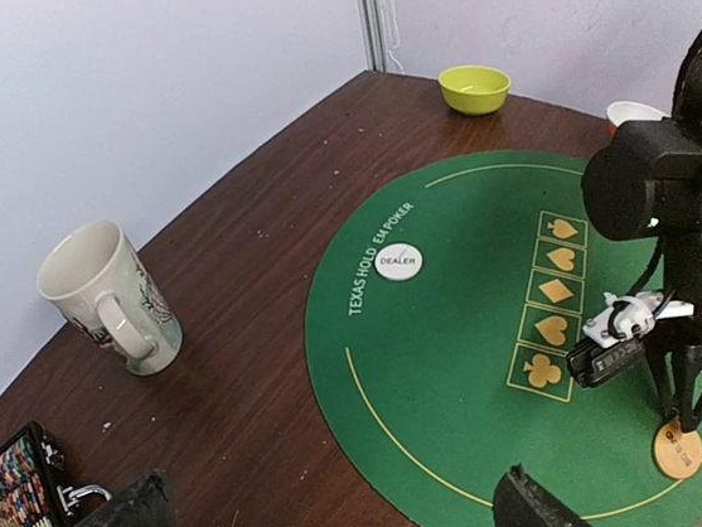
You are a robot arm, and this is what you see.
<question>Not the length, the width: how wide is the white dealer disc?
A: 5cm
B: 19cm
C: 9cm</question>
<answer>A: 5cm</answer>
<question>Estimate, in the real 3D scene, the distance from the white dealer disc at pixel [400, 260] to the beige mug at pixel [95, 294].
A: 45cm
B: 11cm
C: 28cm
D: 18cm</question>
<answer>C: 28cm</answer>
